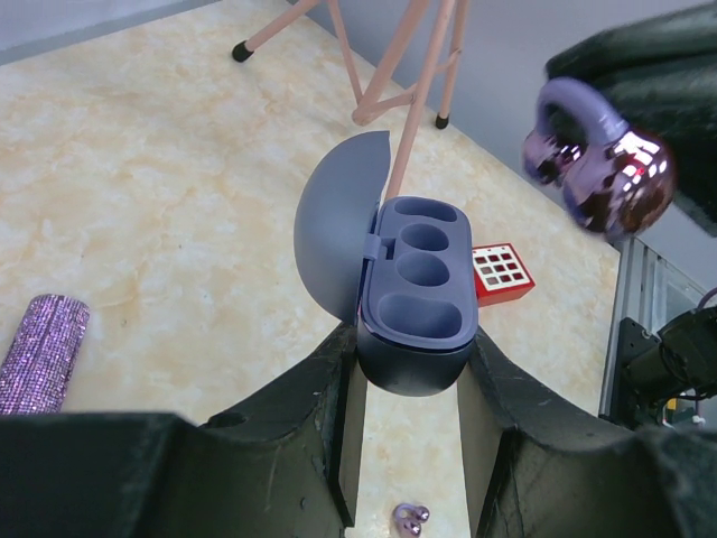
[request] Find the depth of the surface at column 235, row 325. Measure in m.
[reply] Its depth is about 0.429 m.
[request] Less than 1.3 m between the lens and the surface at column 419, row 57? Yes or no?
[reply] Yes
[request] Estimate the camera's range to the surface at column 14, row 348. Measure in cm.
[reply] Roughly 33.0 cm from the viewpoint.
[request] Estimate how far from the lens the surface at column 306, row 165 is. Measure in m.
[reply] I'd estimate 0.576 m.
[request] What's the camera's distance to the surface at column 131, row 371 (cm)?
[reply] Approximately 37.7 cm.
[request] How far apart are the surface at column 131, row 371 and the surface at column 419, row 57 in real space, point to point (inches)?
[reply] The distance is about 24.9 in.
